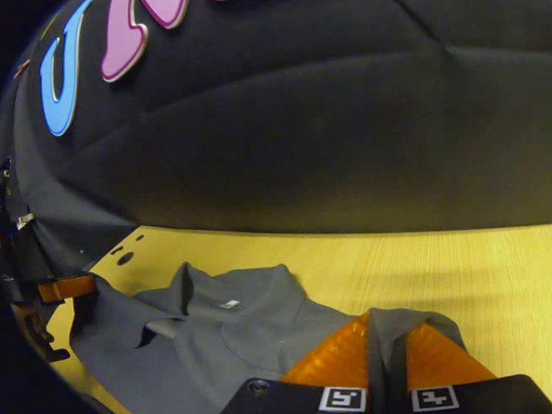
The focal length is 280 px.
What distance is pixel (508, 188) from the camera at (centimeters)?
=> 17.7 cm
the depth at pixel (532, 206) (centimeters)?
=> 17.6 cm
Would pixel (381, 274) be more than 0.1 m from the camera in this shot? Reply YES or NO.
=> YES
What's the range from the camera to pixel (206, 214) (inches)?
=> 16.7 in
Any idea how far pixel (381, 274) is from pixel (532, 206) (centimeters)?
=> 17.8 cm
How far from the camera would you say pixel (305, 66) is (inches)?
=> 7.2 in
